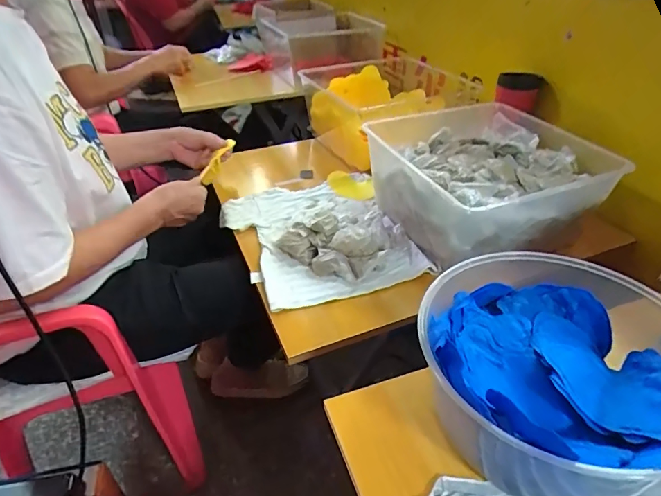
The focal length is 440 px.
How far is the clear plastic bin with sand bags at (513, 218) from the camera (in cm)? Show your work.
Edges: (378, 206), (631, 162)
True size ≈ 41.7 cm
Size in pixels = √((631 − 378)² + (206 − 162)²) = 257 px
Distance = focal length × true size / size in pixels = 440 × 41.7 / 257 = 71.4 cm
